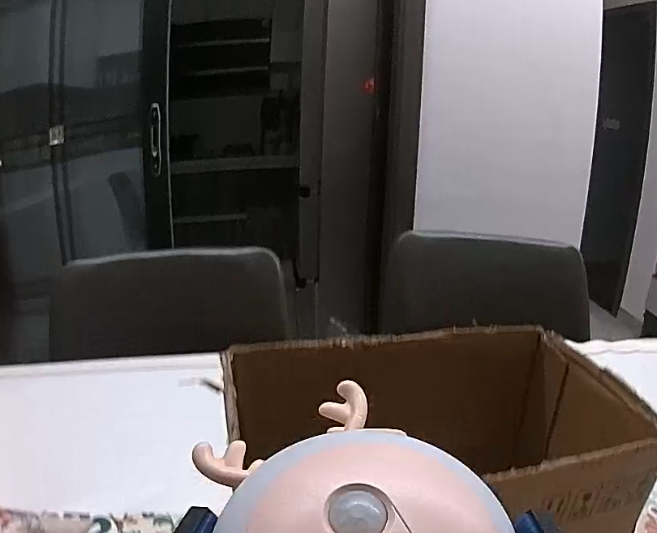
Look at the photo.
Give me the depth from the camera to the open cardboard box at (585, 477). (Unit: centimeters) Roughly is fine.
Approximately 20 centimeters.
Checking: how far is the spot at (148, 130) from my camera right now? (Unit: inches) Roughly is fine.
Approximately 55 inches.
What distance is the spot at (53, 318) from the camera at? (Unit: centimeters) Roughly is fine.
Approximately 67 centimeters.
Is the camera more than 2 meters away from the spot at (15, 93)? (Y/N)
N.
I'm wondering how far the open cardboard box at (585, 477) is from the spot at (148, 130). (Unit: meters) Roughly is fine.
Approximately 1.46 meters.
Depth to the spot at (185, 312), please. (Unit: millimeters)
Approximately 684 millimeters.
